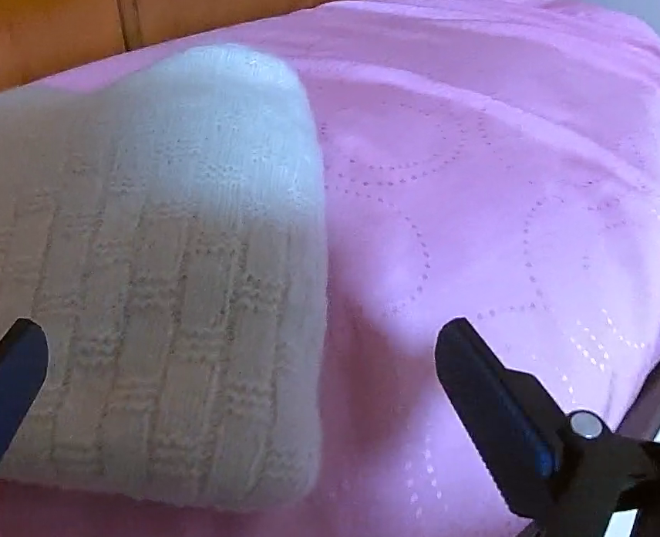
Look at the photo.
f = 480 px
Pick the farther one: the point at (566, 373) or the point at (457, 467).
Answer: point at (566, 373)
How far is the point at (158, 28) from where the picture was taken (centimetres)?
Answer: 43.5
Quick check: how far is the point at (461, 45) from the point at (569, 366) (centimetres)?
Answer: 35.7
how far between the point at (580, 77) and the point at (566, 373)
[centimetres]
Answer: 34.6
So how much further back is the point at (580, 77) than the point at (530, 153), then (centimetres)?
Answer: 9.8
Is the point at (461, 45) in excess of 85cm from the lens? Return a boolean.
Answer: false
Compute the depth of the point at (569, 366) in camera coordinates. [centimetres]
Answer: 22.8
